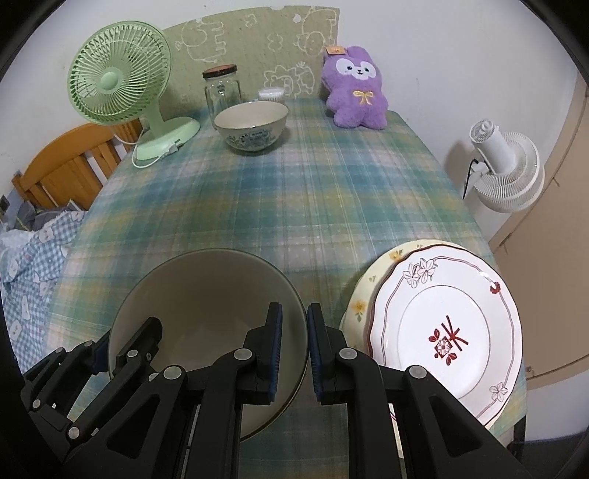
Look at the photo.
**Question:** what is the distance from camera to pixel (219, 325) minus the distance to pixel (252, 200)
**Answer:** -0.138 m.

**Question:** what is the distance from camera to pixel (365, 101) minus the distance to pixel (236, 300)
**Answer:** 0.213 m.

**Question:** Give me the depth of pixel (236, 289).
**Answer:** 0.151 m.

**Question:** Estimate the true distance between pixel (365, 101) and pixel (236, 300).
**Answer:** 0.441 m.

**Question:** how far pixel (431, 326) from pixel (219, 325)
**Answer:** 0.181 m.

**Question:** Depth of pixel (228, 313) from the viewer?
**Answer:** 0.158 m.

